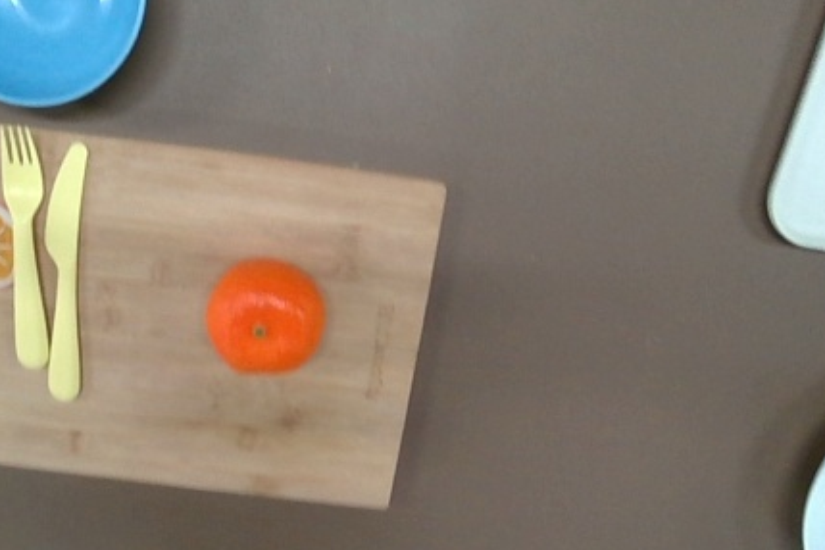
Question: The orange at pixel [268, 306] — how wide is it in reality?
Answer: 0.073 m wide.

